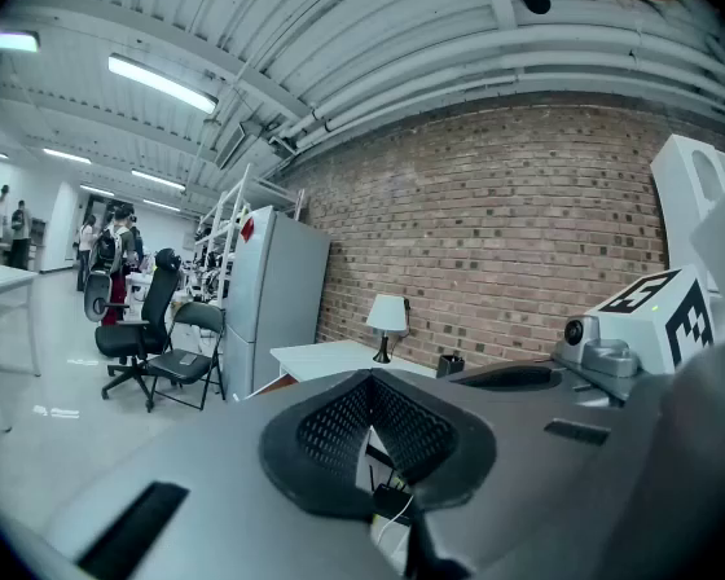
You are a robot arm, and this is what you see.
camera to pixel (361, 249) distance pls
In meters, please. 1.376 m
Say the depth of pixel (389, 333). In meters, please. 1.193 m
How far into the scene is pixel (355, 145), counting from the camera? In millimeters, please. 1536 mm
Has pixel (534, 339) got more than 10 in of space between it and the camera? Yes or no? Yes
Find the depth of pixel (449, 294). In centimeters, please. 99.2 cm
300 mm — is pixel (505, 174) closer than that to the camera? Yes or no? No
